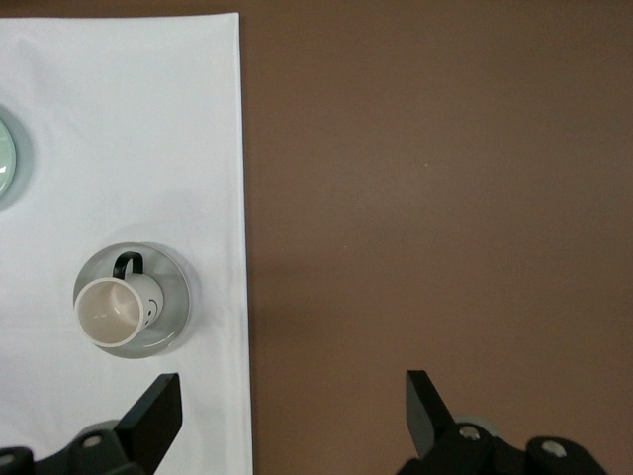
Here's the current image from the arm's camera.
the surface at column 513, row 174 z-depth = 0.584 meters
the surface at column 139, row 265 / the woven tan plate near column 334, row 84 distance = Woven tan plate not visible
white mug pixel = column 110, row 308
gray plate position in the image = column 174, row 290
